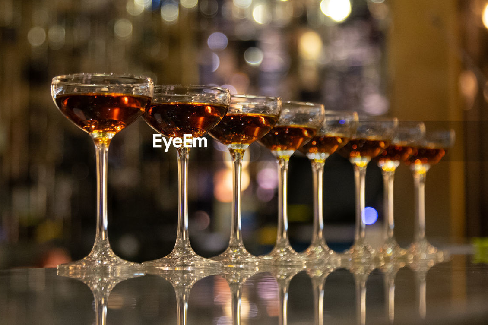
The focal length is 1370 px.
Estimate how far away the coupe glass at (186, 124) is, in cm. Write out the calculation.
Edge pixels: (187, 85), (174, 269)
Actual size ≈ 17.4 cm
Size in pixels = √((187 − 174)² + (269 − 85)²) = 184 px
Distance = focal length × actual size / size in pixels = 1370 × 17.4 / 184 = 129.6 cm
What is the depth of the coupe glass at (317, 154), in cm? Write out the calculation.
Edge pixels: (333, 111), (309, 260)
Actual size ≈ 15.7 cm
Size in pixels = √((333 − 309)² + (260 − 111)²) = 151 px
Distance = focal length × actual size / size in pixels = 1370 × 15.7 / 151 = 142.4 cm
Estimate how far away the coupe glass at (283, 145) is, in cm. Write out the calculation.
Edge pixels: (295, 101), (272, 261)
Actual size ≈ 16.2 cm
Size in pixels = √((295 − 272)² + (261 − 101)²) = 162 px
Distance = focal length × actual size / size in pixels = 1370 × 16.2 / 162 = 137.0 cm
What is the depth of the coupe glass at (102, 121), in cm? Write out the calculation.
Edge pixels: (101, 74), (101, 269)
Actual size ≈ 18.1 cm
Size in pixels = 269 − 74 = 195 px
Distance = focal length × actual size / size in pixels = 1370 × 18.1 / 195 = 127.2 cm
